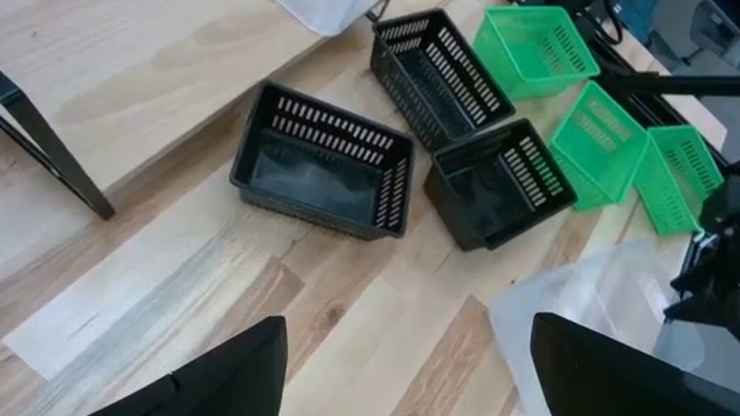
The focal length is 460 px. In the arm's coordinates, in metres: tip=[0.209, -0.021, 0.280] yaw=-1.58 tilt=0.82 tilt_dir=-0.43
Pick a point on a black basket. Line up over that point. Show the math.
Black basket: pixel (321, 157)
Going straight down, the gripper lands at: (228, 408)
Error right in the picture ≈ 0.066 m
Error up in the picture ≈ 0.247 m
Picture right, in the arm's axes = (cos(yaw), sin(yaw)) = (cos(-1.58), sin(-1.58)) = (-0.009, -1.000)
Picture up, in the arm's axes = (-sin(yaw), cos(yaw)) = (1.000, -0.009)
Move = error right × picture right + error up × picture up = 0.066 × (-0.009, -1.000) + 0.247 × (1.000, -0.009) = (0.246, -0.068) m
New position = tip + move = (0.209, -0.021) + (0.246, -0.068) = (0.455, -0.089) m
Distance to move = √(0.246² + (-0.068)²) = 0.255 m
Already lined up (within 0.02 m)? 0.255 ≥ 0.02, so no
